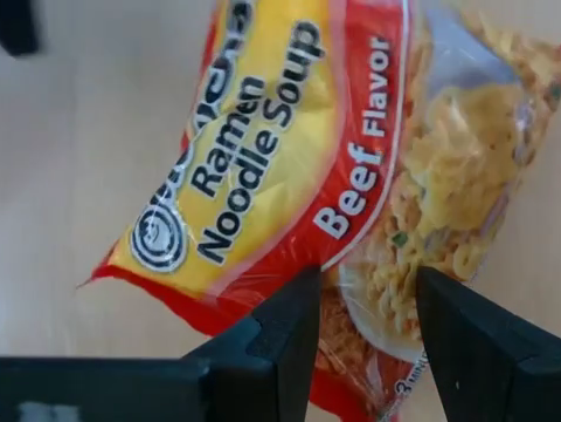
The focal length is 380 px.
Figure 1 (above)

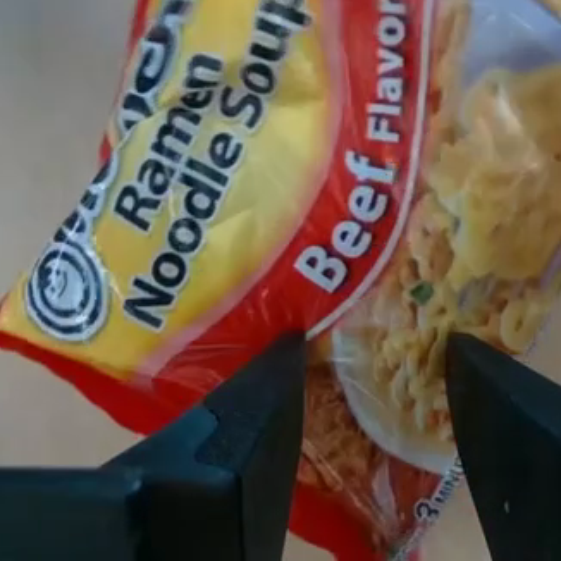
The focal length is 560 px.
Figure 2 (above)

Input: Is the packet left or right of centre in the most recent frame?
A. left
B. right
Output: B. right
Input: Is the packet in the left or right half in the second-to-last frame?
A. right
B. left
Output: A. right
